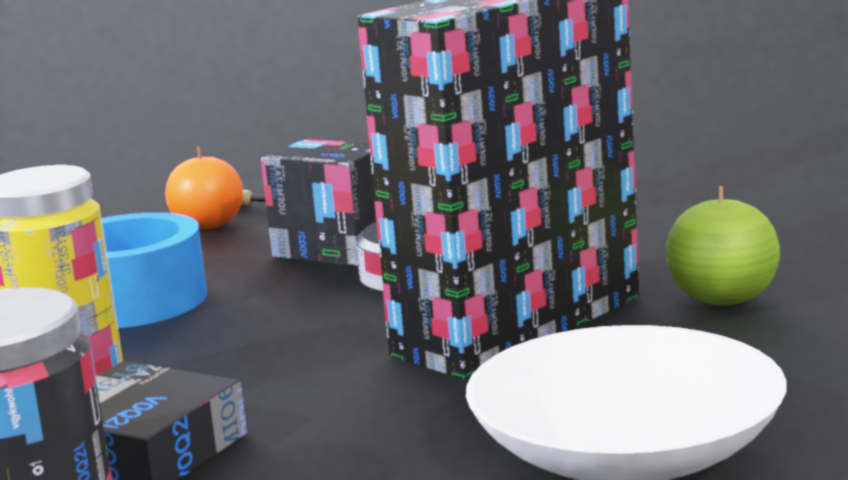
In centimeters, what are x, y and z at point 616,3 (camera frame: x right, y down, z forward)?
(11.4, -14.0, 87.6)

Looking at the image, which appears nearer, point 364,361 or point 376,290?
point 364,361

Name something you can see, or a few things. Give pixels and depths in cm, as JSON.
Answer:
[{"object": "box", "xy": [166, 419], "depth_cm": 73.7}]

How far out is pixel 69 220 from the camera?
78.6 centimetres

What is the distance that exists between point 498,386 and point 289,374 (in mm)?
157

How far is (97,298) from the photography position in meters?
0.807

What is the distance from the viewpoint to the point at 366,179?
1.044 metres

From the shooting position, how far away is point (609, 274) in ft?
2.999

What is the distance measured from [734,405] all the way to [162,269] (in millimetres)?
399

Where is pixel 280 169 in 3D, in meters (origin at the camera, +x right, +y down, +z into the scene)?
(-0.102, -0.050, 1.054)

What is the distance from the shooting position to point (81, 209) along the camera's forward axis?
79.6 cm

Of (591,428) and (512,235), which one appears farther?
(512,235)

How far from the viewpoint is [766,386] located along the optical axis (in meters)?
0.728

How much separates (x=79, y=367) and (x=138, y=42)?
4.898 feet

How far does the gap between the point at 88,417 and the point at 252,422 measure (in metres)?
0.155

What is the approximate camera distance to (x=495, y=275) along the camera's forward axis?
0.839m

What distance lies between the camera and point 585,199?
2.905 feet

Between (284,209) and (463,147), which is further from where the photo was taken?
(284,209)
